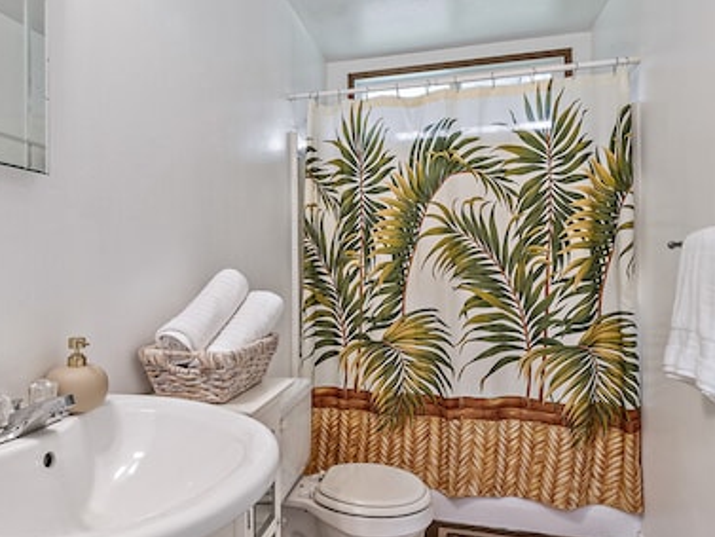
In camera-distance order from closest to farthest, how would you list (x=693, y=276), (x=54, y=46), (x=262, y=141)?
(x=54, y=46) → (x=693, y=276) → (x=262, y=141)

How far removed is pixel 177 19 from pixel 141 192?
54 cm

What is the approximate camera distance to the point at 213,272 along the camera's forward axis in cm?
163

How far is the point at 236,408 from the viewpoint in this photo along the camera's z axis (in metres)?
1.20

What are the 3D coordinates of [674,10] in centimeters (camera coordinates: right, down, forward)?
(103, -85, 185)

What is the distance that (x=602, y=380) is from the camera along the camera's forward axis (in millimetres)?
2175

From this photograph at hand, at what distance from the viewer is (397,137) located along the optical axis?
93.1 inches

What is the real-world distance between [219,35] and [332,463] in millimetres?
1816

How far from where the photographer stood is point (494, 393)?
227 cm

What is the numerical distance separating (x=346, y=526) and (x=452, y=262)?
1135 millimetres

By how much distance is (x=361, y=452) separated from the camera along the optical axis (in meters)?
2.36

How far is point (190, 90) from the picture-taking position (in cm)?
152

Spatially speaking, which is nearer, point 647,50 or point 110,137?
point 110,137

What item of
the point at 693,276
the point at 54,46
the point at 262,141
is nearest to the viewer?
the point at 54,46

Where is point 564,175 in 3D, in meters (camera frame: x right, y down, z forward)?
(0.82, -0.37, 2.21)

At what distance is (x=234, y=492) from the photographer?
0.60 metres

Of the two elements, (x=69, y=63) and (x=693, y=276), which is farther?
(x=693, y=276)

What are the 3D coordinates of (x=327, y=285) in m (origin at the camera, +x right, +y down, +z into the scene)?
(-0.15, 0.08, 2.39)

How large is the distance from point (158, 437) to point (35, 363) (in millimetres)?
261

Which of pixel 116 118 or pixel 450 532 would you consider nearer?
pixel 116 118

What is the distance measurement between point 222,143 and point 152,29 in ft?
1.44

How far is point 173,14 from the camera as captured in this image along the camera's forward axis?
1438mm

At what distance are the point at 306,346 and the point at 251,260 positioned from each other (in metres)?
0.62
